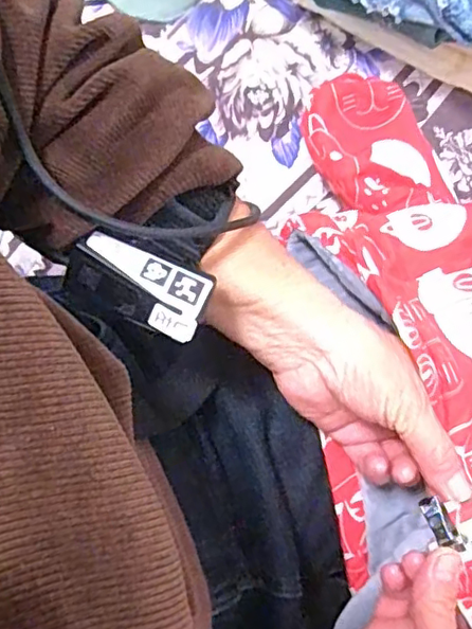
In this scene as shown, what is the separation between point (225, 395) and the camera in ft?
1.255

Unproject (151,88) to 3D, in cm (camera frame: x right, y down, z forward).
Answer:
(-4.0, -10.9, 29.9)

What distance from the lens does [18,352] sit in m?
0.197

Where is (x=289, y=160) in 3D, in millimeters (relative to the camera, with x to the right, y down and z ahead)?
(48, -139, 551)

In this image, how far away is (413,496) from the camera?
403 millimetres

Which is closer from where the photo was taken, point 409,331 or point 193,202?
point 193,202

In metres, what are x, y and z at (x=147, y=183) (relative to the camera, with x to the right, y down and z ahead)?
(-0.041, -0.062, 0.295)

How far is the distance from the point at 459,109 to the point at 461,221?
186mm

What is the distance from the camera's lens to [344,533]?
1.360 ft

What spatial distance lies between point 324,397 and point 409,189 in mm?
208

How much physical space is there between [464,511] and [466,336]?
11.4cm

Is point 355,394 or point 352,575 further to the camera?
point 352,575

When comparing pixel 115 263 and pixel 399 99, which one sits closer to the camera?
pixel 115 263

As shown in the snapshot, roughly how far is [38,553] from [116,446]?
0.124 feet

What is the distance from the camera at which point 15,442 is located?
0.642ft

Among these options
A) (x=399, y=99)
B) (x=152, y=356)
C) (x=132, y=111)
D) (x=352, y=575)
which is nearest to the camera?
(x=132, y=111)

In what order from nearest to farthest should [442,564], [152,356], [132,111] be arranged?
[132,111]
[442,564]
[152,356]

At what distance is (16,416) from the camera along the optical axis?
0.643 ft

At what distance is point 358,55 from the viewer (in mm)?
572

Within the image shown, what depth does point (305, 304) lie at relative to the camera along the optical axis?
33.6 centimetres

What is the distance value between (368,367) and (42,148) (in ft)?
0.627

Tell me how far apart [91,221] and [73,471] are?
12.9 centimetres

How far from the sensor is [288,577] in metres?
0.384
